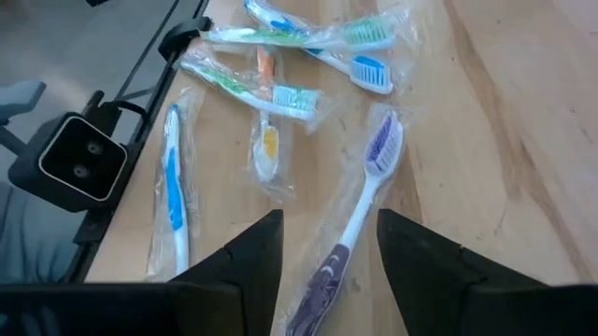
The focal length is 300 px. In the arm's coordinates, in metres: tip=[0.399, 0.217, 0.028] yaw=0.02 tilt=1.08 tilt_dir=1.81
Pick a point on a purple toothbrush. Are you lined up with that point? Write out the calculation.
Purple toothbrush: pixel (363, 202)
Going straight down, the gripper lands at: (349, 249)
Error right in the picture: about 0.009 m
Error up in the picture: about 0.022 m
Picture right, in the arm's axes = (cos(yaw), sin(yaw)) = (cos(0.02), sin(0.02)) = (1.000, 0.020)
Picture up, in the arm's axes = (-sin(yaw), cos(yaw)) = (-0.020, 1.000)
Move = error right * picture right + error up * picture up = 0.009 * (1.000, 0.020) + 0.022 * (-0.020, 1.000) = (0.009, 0.022) m
Target = tip + move = (0.399, 0.217) + (0.009, 0.022) = (0.408, 0.239) m
Distance to move = sqrt(0.009^2 + 0.022^2) = 0.024 m
Lined up (within 0.02 m)? 0.024 >= 0.02, so no
